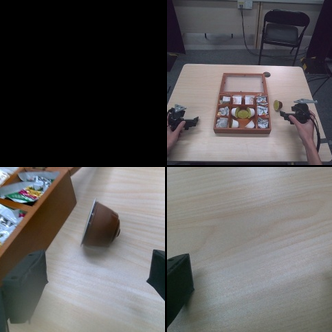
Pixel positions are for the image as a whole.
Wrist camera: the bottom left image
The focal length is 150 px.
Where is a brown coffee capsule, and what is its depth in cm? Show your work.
Position in the image: (102, 225)
Edge pixels: (97, 247), (108, 208)
Apparent span = √((108 - 97)² + (247 - 208)²) = 41 px
True span ≈ 4.1 cm
Depth = focal length · true span / apparent span = 150 · 4.1 / 41 = 15.0 cm
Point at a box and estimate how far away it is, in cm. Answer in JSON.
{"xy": [42, 229], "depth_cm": 16.4}
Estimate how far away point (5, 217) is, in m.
0.156
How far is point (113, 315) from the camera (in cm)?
13.7
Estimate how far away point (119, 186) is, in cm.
21.9
